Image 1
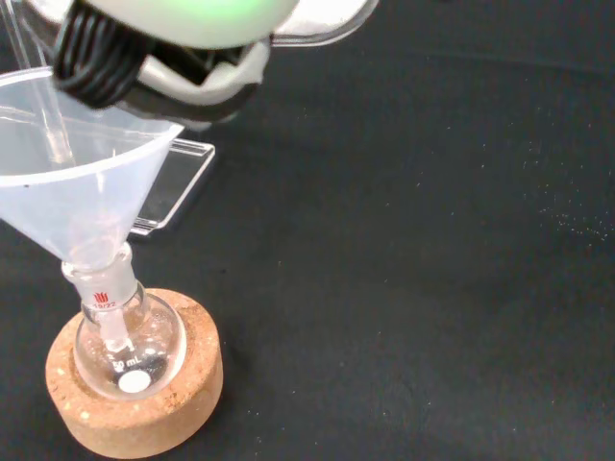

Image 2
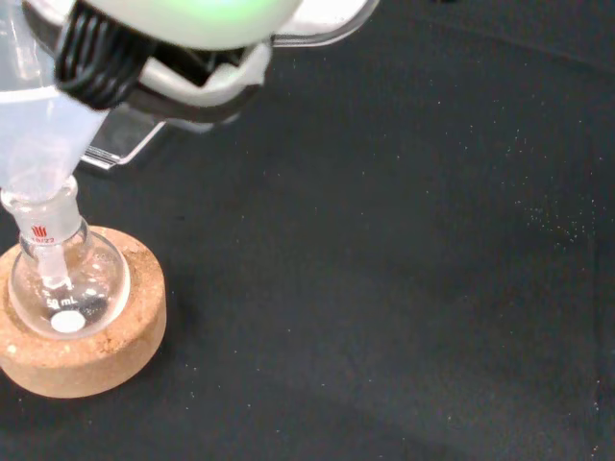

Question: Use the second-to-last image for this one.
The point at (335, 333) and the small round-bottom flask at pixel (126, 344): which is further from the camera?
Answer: point at (335, 333)

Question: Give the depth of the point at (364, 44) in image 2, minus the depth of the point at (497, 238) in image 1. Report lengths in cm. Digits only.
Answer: 12.0

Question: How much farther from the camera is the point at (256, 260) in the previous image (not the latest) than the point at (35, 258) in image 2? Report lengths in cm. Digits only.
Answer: 12.5

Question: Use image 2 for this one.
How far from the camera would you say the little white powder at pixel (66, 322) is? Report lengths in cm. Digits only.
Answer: 24.4

